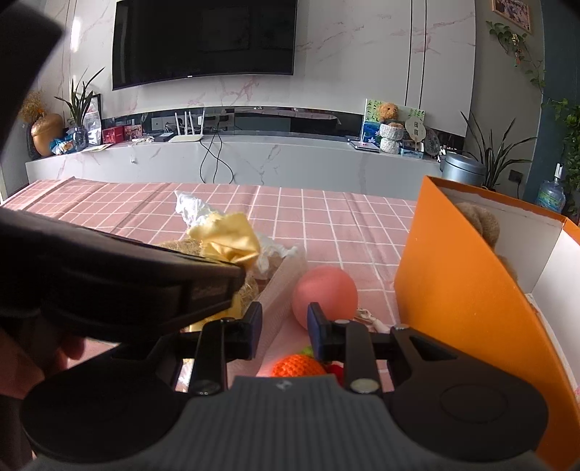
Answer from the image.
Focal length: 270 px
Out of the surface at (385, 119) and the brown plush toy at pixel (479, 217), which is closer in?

The brown plush toy at pixel (479, 217)

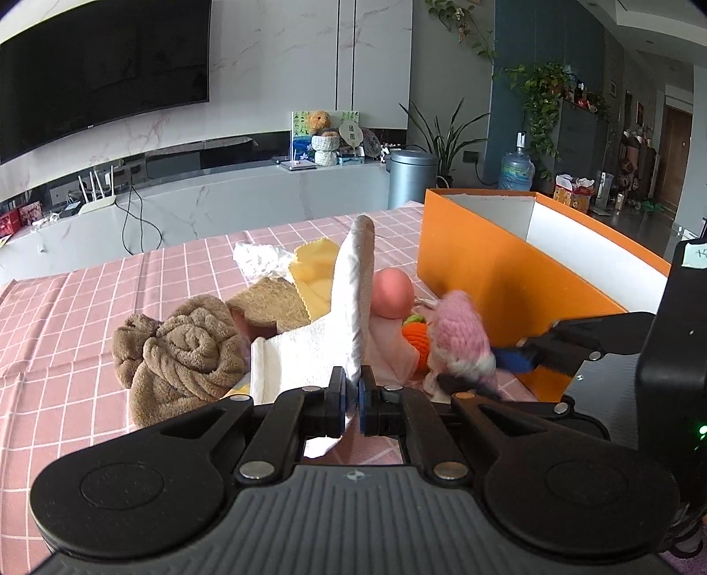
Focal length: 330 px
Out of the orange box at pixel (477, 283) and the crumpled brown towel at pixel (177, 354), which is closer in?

The crumpled brown towel

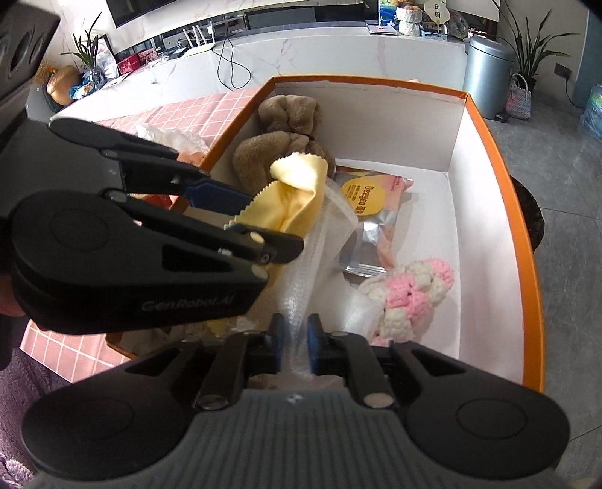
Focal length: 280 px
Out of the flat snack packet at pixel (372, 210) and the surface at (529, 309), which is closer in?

The surface at (529, 309)

